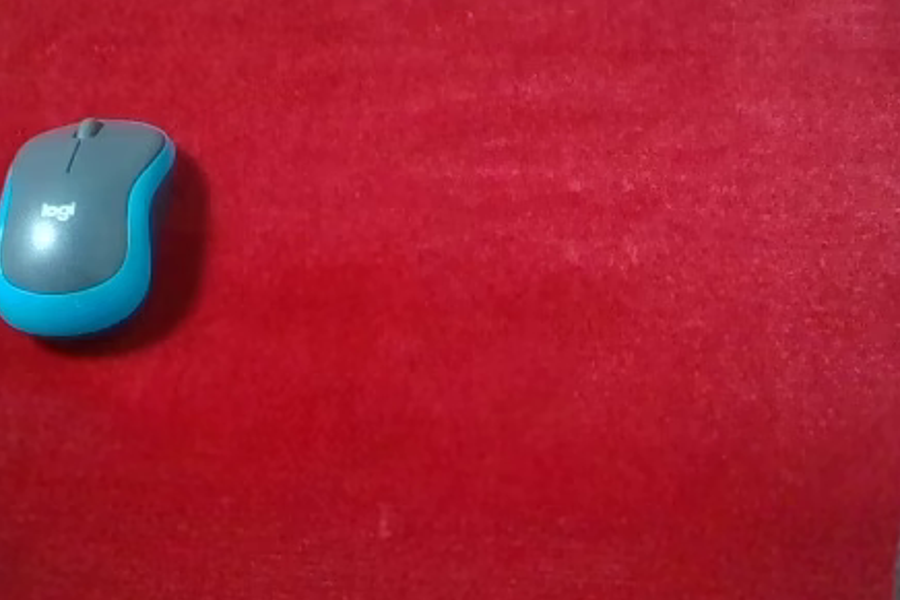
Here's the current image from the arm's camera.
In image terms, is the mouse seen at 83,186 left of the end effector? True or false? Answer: True
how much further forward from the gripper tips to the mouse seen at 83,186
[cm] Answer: 29.8cm
